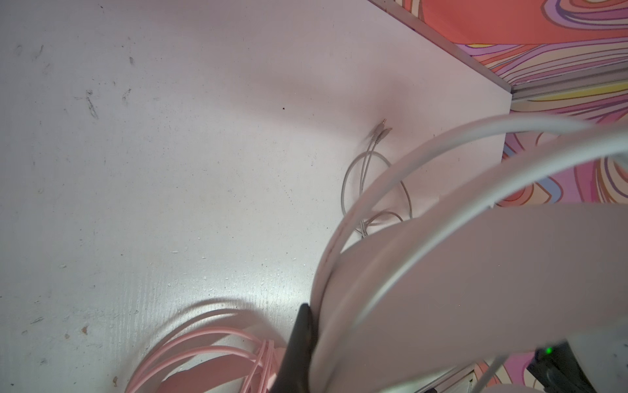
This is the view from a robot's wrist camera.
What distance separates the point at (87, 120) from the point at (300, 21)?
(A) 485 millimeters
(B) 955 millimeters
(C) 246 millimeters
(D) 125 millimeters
C
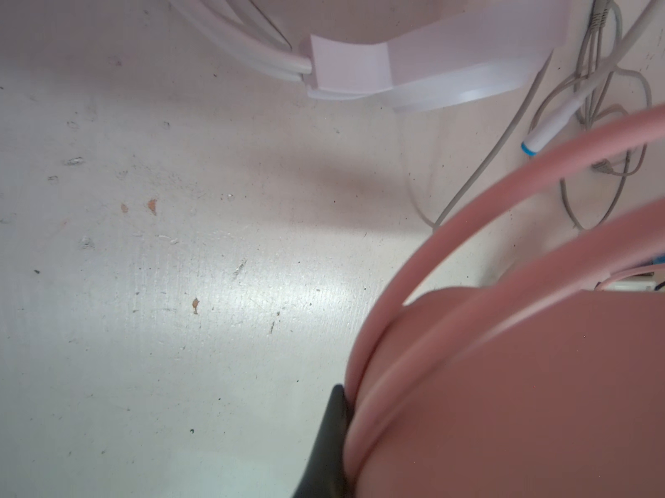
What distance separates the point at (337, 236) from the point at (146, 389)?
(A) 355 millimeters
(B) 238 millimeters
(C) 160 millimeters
C
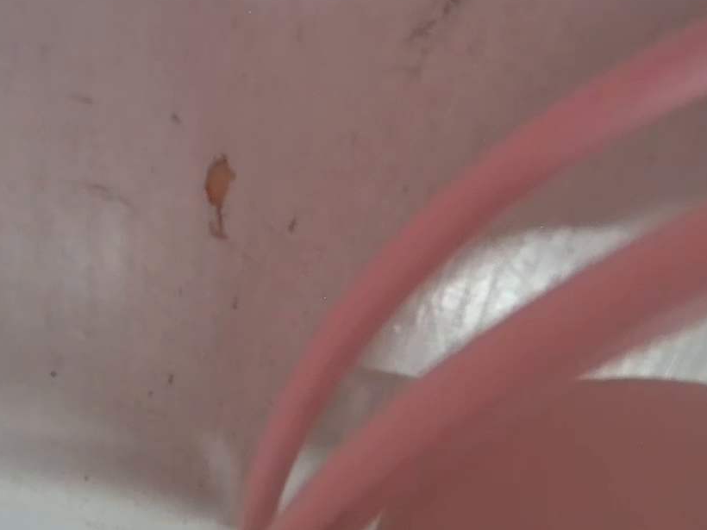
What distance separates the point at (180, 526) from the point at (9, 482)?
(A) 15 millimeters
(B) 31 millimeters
B
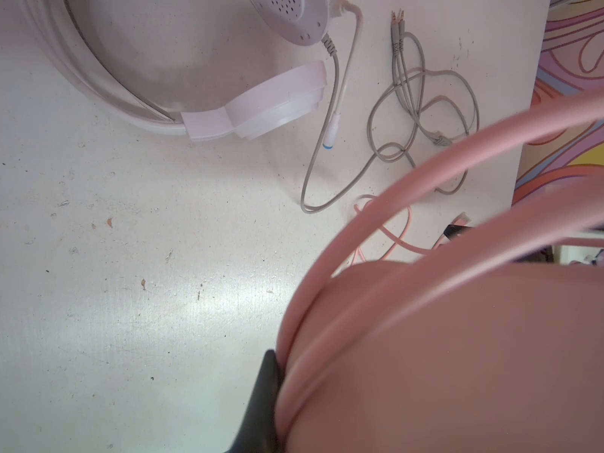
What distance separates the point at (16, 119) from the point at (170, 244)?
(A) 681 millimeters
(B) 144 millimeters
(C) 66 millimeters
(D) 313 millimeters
B
